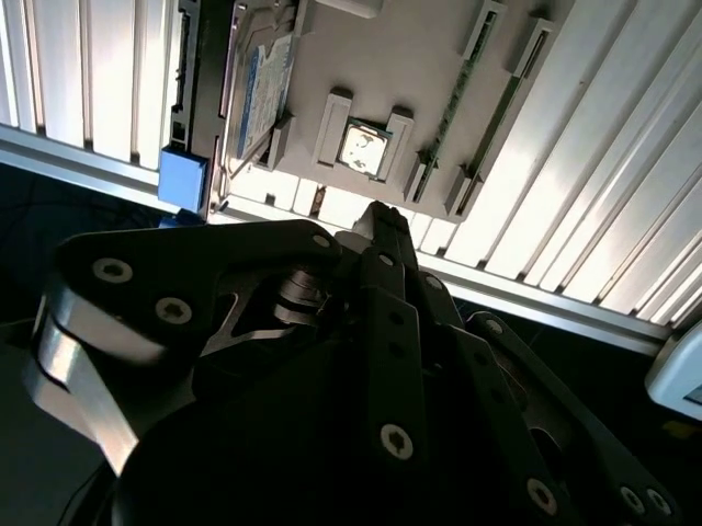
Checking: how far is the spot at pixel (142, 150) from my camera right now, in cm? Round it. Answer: 36 centimetres
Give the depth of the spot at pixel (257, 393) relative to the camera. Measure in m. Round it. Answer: 0.07 metres
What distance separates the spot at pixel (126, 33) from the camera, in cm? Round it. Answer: 31 centimetres
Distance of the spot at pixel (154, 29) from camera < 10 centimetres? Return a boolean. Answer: false
